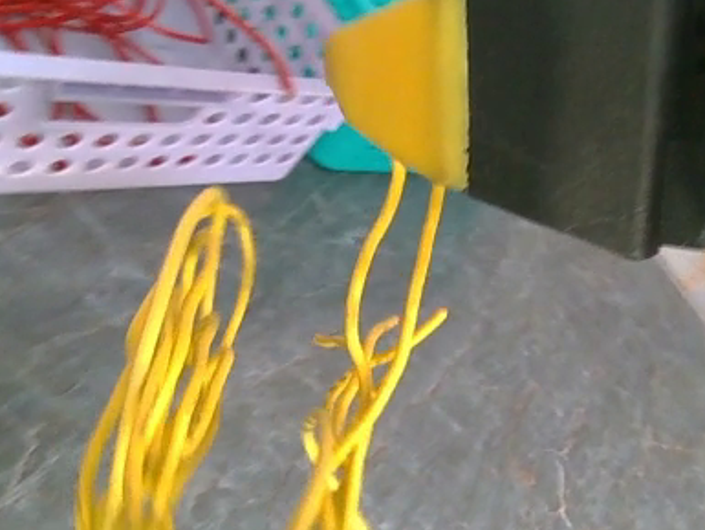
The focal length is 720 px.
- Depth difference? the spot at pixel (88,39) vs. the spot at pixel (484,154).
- approximately 25.7cm
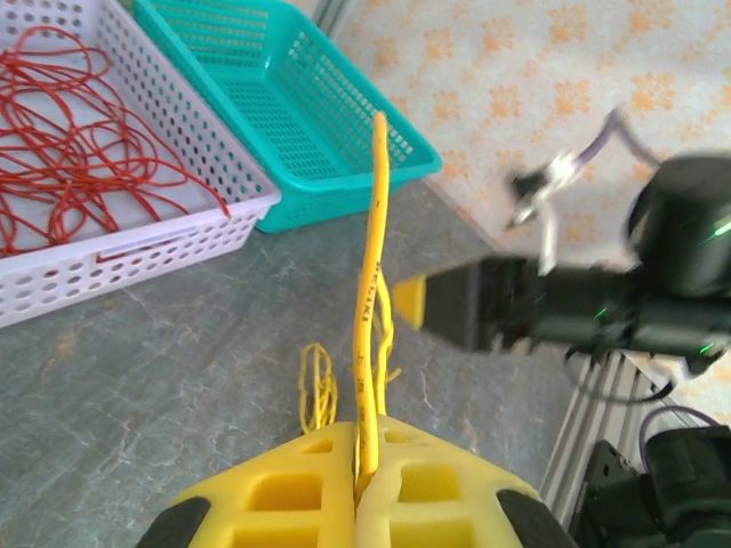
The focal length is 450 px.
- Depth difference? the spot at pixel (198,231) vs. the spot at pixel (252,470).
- approximately 28.8cm
